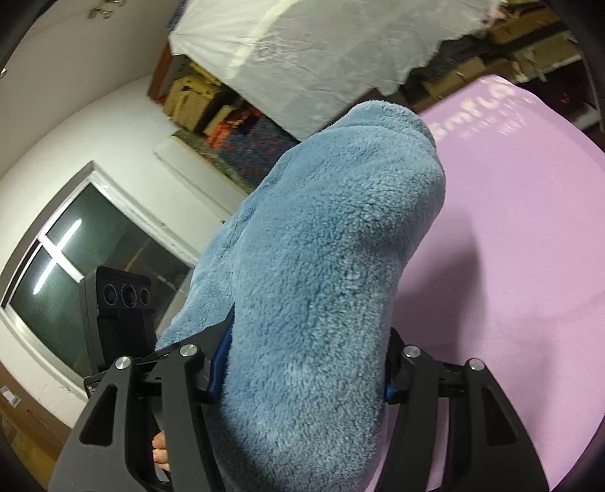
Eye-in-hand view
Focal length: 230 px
**Question:** Say which is nearer to the lens: the spot at column 364, row 347 or the spot at column 138, row 86.
**Answer:** Pretty sure it's the spot at column 364, row 347.

**Question:** which one is more distant the spot at column 163, row 102 or the spot at column 350, row 333
**Answer:** Farther: the spot at column 163, row 102

**Question:** How far off is the spot at column 137, row 94 from whoever took this picture? Roughly is fine.
**Answer:** That's 1.2 m.

**Question:** Relative to the camera, is the spot at column 285, row 93 farther off than the spot at column 210, row 168?
**Answer:** Nope.

**Question:** What is the true 3D distance from the spot at column 364, row 347 to the spot at column 163, row 102? Roughly is fine.
**Answer:** About 2.1 m, straight-line.

